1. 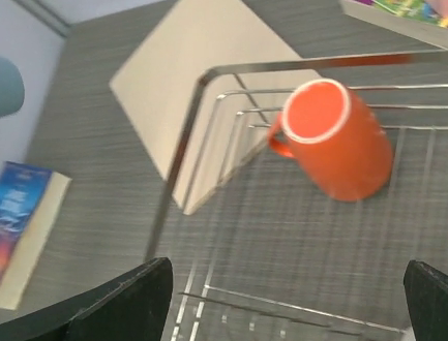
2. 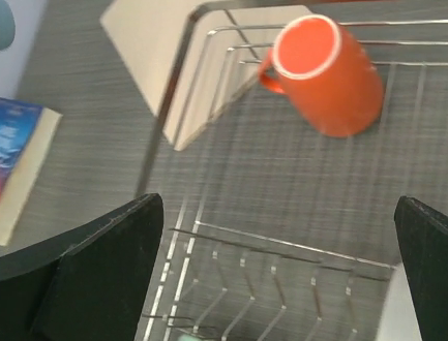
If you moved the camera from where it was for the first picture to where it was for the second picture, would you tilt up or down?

Down

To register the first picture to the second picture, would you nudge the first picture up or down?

Up

